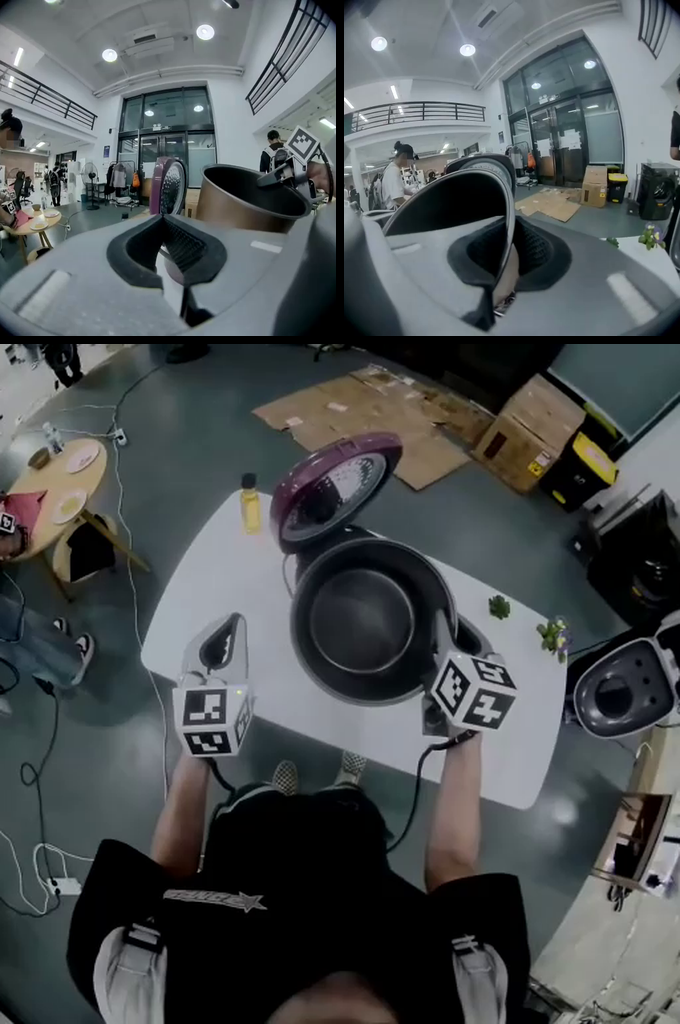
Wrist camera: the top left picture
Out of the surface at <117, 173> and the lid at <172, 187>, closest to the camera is the lid at <172, 187>.
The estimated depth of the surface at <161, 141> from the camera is 11 ft.
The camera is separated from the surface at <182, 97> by 11 ft.
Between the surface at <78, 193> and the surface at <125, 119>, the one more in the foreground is the surface at <78, 193>.
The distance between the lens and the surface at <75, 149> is 13 ft.
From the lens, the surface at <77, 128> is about 8 ft away.
